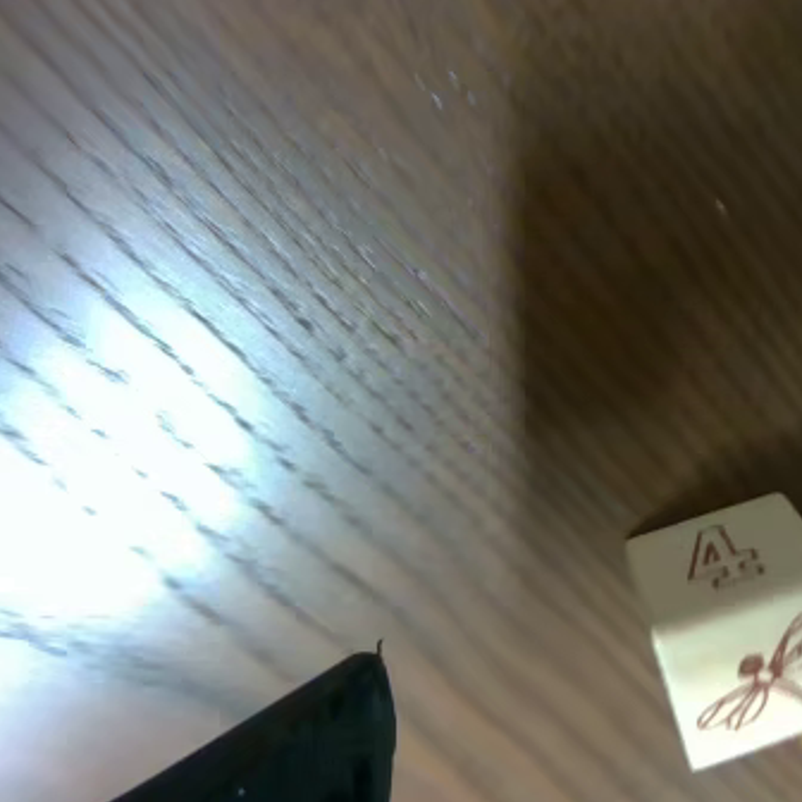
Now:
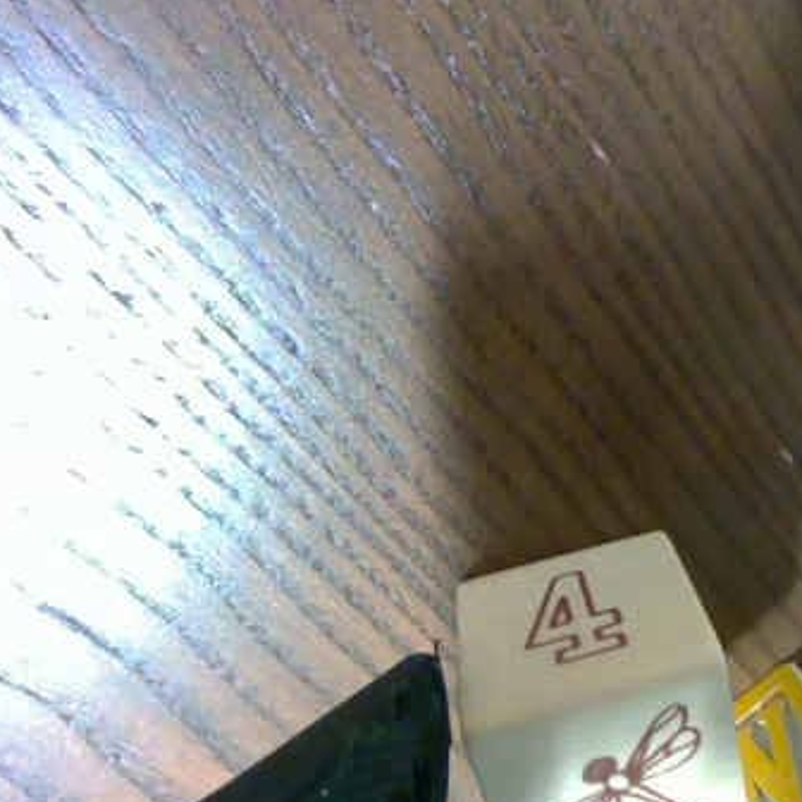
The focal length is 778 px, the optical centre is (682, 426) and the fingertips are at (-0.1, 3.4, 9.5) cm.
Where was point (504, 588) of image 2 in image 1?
[662, 540]
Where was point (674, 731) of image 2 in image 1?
out of view
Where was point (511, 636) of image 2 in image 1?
[675, 571]
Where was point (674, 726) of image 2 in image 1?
out of view
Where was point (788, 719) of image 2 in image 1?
out of view
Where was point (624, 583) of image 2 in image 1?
[754, 531]
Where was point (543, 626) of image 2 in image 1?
[698, 563]
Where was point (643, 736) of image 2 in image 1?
[782, 638]
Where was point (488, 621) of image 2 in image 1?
[654, 563]
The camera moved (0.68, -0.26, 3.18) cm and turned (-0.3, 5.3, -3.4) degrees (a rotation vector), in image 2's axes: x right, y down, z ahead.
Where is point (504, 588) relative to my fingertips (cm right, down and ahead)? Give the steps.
In image 1: (662, 540)
Lens distortion: small
Corrected for the turn = (662, 540) rotated by (0.3, -5.3, 3.4) degrees = (583, 533)
Parallax in x = 583 - 504 = 79 px
Pixels from centre = 583 - 682 = -99 px
Depth = (focal length * move right - pixels from centre * move ahead) / parallax = (778 * 0.68 - (-99) * 3.18) / 79 = (529.04 - (-314.82)) / 79 = 843.86 / 79 = 10.7 cm
Right of the camera = (x - centre x) * depth / focal length = (504 - 682) * 10.7 / 778 = -2.4 cm
Down from the camera = (y - centre y) * depth / focal length = (588 - 426) * 10.7 / 778 = 2.2 cm
From the fingertips = (right, down, depth) - fingertips = (-2.4, 2.2, 10.7) - (-0.1, 3.4, 9.5) = (-2.3, -1.2, 1.2) cm
If I closed now, would that point be between the fingertips? no
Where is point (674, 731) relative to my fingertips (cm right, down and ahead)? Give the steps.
In image 1: out of view, so can't triangulate
Depth: about 9.0 cm
Right of the camera = (x - centre x) * depth / focal length = (674 - 682) * 9.0 / 778 = -0.1 cm
Down from the camera = (y - centre y) * depth / focal length = (731 - 426) * 9.0 / 778 = 3.5 cm
From the fingertips = (right, down, depth) - fingertips = (-0.1, 3.5, 9.0) - (-0.1, 3.4, 9.5) = (0.0, 0.1, -0.5) cm
If I closed now, would that point be between the fingertips? yes
